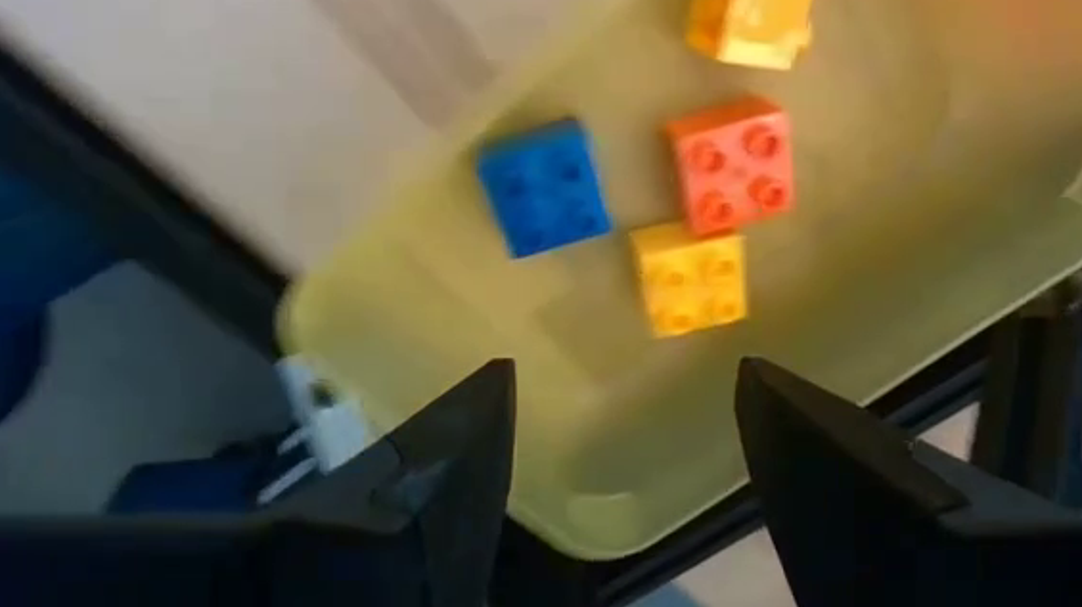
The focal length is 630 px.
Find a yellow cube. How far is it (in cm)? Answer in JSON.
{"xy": [690, 269], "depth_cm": 19.3}
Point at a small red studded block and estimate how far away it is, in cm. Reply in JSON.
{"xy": [734, 138], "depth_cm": 17.7}
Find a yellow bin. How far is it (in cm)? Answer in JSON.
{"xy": [975, 90], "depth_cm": 19.2}
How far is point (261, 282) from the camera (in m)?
0.199
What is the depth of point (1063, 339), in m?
0.164
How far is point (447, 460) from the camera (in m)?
0.067
